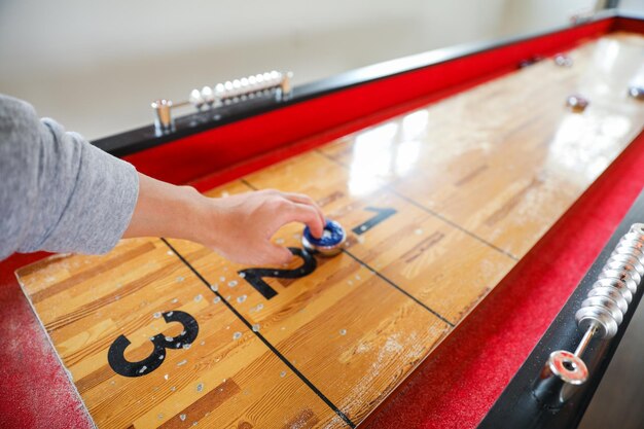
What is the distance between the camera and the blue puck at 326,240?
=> about 0.677 m
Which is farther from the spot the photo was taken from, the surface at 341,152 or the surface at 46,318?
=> the surface at 341,152
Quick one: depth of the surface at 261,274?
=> about 0.642 m
